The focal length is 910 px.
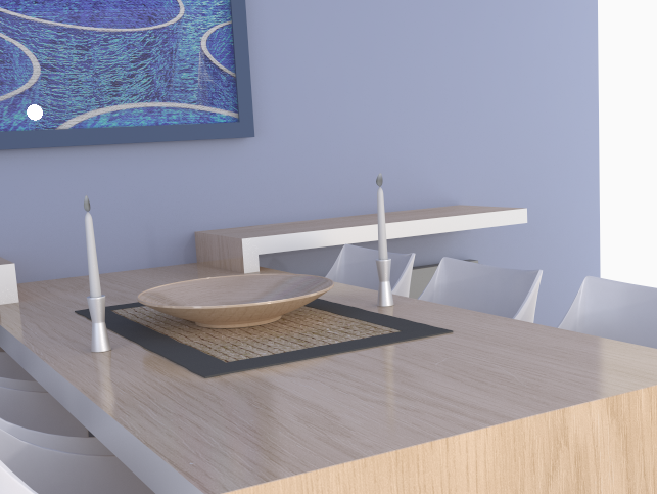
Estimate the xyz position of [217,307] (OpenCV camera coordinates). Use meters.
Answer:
(-0.25, 0.14, 2.04)

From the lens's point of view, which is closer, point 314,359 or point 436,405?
point 436,405

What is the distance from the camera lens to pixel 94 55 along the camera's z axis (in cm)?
327

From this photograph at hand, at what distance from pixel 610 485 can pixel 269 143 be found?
2.47m

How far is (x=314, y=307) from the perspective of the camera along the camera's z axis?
2404mm

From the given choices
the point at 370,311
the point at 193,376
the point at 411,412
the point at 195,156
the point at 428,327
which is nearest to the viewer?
the point at 411,412

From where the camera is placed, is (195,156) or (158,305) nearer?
(158,305)

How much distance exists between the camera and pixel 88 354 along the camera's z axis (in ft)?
6.55

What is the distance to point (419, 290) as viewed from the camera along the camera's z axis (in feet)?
13.2

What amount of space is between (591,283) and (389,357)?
2.22ft

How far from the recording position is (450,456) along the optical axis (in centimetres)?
130

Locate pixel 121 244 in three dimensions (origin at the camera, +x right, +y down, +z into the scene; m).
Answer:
(-0.78, -0.01, 3.43)

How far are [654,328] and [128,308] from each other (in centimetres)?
141

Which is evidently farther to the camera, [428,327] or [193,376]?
[428,327]

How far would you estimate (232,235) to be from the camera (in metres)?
3.30

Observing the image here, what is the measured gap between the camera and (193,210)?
3560 millimetres

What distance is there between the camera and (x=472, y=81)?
4.17m

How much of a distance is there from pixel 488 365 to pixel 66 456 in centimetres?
80

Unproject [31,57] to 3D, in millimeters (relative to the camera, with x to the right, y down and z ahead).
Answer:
(-1026, -651, 3164)

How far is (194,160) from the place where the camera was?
3.55 metres

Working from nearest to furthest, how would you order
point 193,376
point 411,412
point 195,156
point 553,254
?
point 411,412 < point 193,376 < point 195,156 < point 553,254

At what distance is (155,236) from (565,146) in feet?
6.97

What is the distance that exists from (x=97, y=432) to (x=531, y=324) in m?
0.99
